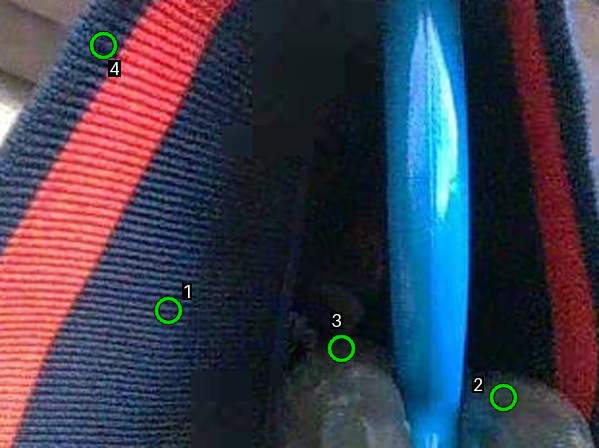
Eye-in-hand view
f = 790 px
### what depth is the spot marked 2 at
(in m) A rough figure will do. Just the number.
0.08

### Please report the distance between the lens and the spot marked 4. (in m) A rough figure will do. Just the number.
0.08

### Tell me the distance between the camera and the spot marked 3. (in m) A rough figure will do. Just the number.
0.09

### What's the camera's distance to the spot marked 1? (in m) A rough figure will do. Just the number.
0.10

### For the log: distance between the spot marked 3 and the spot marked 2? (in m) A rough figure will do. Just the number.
0.02

